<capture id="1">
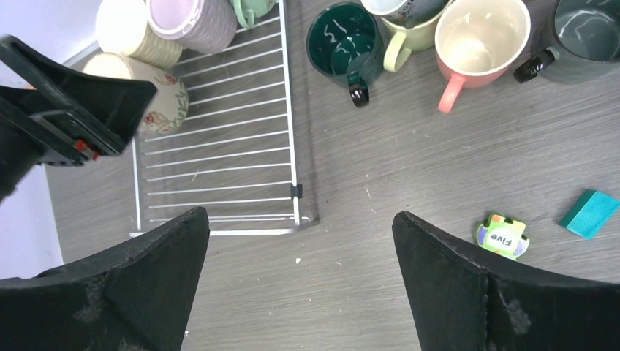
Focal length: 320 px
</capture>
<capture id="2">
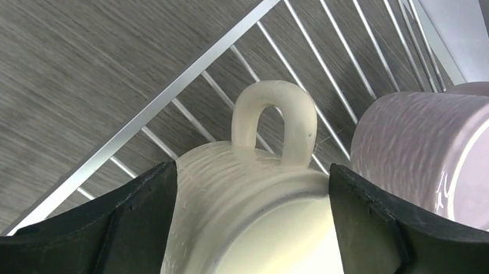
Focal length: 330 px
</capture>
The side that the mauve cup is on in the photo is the right.
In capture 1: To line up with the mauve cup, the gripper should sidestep left.
